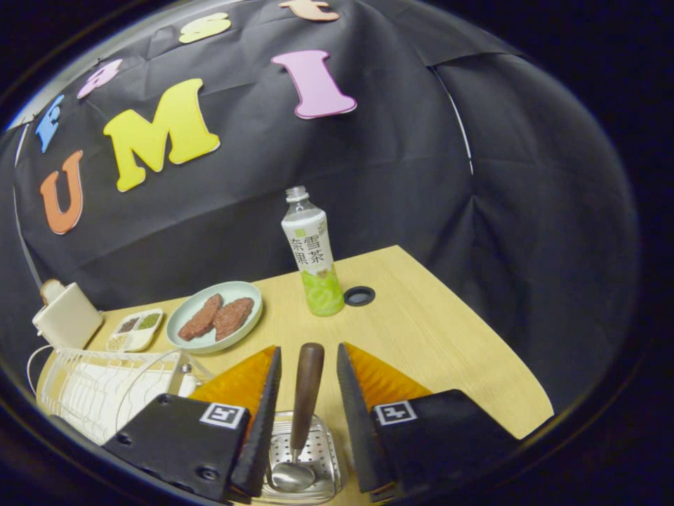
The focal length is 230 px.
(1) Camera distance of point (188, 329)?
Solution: roughly 312 mm
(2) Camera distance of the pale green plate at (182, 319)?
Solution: roughly 355 mm
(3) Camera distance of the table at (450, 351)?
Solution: roughly 219 mm
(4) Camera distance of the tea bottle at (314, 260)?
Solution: roughly 282 mm
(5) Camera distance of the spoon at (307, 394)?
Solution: roughly 114 mm
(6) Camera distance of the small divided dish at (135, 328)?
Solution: roughly 333 mm
